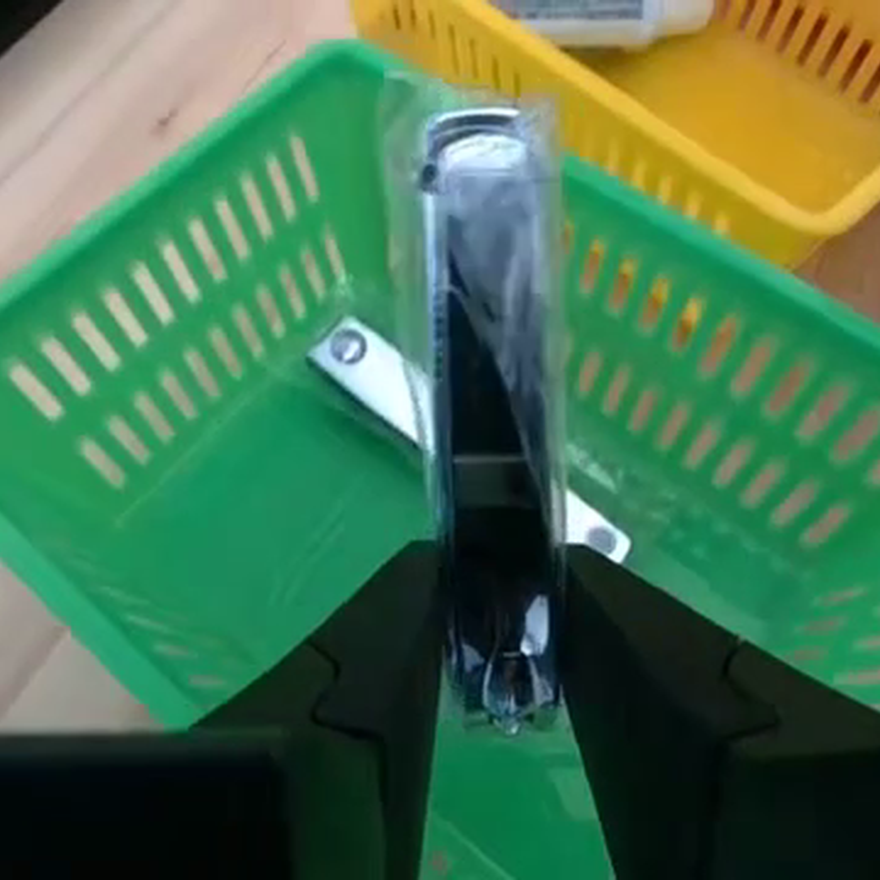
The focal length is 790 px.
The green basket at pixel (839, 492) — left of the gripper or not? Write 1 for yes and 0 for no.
0
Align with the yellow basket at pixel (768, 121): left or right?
Right!
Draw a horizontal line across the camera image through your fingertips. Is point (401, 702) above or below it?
Point (401, 702) appears below the fingertips in the camera image.
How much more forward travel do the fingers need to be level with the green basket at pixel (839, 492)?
1.5 inches or so.
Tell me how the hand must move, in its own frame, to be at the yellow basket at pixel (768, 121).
You'd move 3.3 inches right, 2.6 inches up and 5.6 inches forward.
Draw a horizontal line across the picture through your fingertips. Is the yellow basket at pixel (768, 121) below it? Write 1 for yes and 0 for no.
0.
